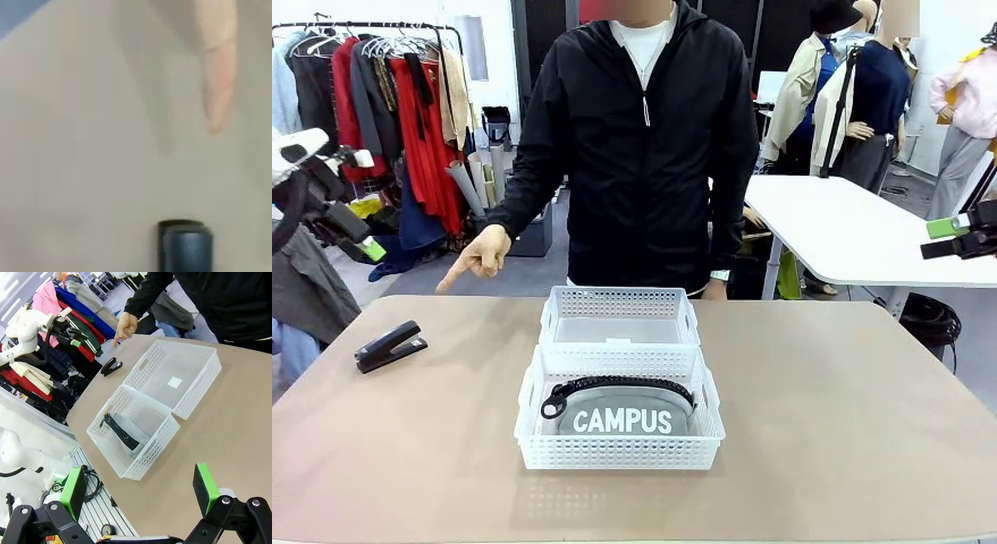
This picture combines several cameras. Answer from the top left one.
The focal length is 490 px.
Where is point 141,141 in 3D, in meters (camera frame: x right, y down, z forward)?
(0.004, 0.004, 0.352)

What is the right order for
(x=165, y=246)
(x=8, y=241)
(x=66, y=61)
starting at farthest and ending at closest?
(x=66, y=61)
(x=8, y=241)
(x=165, y=246)

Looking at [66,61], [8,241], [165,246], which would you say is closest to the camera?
[165,246]

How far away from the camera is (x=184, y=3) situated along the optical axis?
38.0cm

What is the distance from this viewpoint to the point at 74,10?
373 mm

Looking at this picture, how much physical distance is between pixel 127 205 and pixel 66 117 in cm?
7.8

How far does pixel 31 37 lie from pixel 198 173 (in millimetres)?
164

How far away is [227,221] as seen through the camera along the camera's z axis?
34.2 cm

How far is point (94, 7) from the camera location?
37.4 cm

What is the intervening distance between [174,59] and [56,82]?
9.0 centimetres

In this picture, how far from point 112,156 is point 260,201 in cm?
11.4

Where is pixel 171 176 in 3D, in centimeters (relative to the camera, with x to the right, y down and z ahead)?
(2.6, 2.9, 34.7)

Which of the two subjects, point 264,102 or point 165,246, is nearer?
point 165,246

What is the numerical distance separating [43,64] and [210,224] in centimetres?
17.1

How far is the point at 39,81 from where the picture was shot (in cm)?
35.8

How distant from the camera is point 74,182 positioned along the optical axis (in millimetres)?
342

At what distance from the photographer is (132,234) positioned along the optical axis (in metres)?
0.336

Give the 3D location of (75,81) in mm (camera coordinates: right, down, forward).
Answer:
(-45, -41, 360)

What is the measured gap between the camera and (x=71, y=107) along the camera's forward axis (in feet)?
1.164

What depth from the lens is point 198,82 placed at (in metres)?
0.365

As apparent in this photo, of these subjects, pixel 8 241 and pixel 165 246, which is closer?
pixel 165 246

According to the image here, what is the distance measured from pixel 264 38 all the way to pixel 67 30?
0.508 feet
